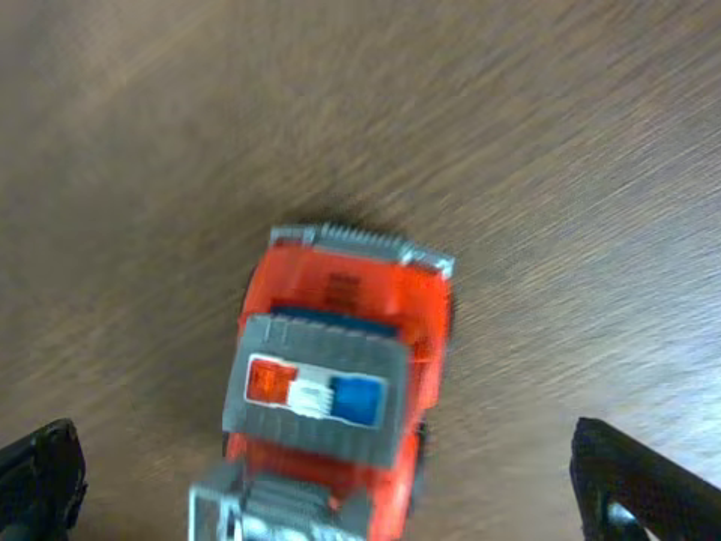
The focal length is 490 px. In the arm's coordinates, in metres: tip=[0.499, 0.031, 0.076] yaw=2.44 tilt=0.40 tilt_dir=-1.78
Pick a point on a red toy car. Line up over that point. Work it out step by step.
Red toy car: pixel (346, 313)
Where the gripper would land: (321, 429)
Gap right in the image ≈ 0.003 m
Gap up in the image ≈ 0.022 m
Image right, in the arm's axes = (cos(yaw), sin(yaw)) = (cos(2.44), sin(2.44)) = (-0.764, 0.645)
Image up, in the arm's axes = (-sin(yaw), cos(yaw)) = (-0.645, -0.764)
Move = gap right × image right + gap up × image up = 0.003 × (-0.764, 0.645) + 0.022 × (-0.645, -0.764) = (-0.016, -0.015) m
Target = tip + move = (0.499, 0.031) + (-0.016, -0.015) = (0.483, 0.016) m
Length of the move = √((-0.016)² + (-0.015)²) = 0.022 m
Lined up before moving (within 0.02 m)? 0.022 ≥ 0.02, so no
